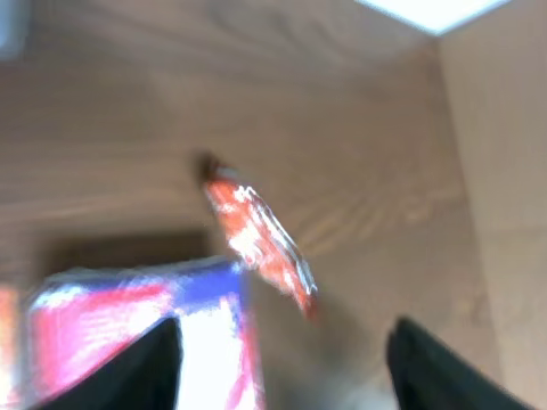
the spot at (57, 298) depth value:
20.2 cm
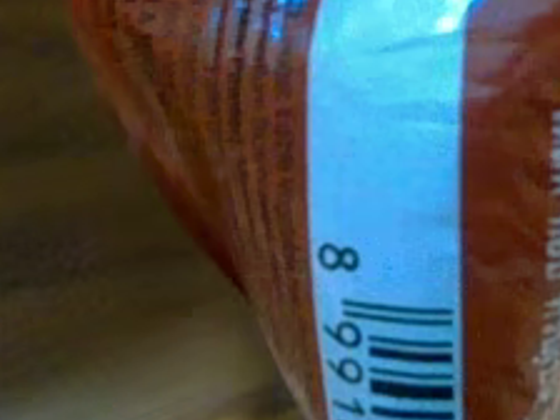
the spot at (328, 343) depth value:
6.2 cm
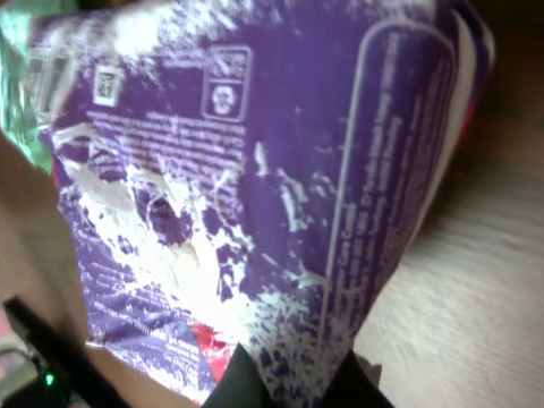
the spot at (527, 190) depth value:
10.9 cm
